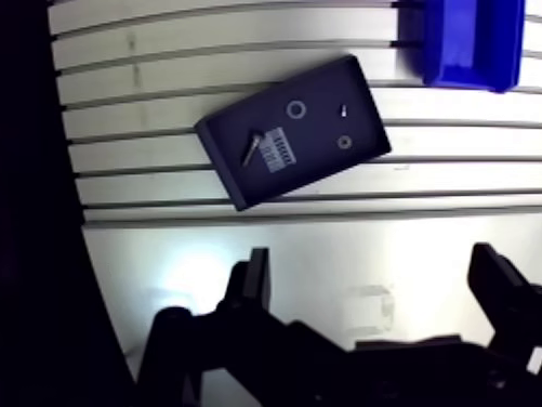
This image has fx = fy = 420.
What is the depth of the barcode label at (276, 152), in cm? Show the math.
Physical size ≈ 5.0 cm
Opposite edges: (267, 132), (284, 168)
Size in the image = √((284 − 267)² + (168 − 132)²) = 40 px
Distance = focal length × physical size / size in the image = 420 × 5.0 / 40 = 52.5 cm
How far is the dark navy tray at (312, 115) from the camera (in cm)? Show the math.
Physical size ≈ 20.9 cm
Opposite edges: (214, 165), (374, 101)
Size in the image = √((374 − 214)² + (165 − 101)²) = 172 px
Distance = focal length × physical size / size in the image = 420 × 20.9 / 172 = 51.0 cm
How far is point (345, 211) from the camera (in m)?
0.562
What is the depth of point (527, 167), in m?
0.533
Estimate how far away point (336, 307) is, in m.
0.611
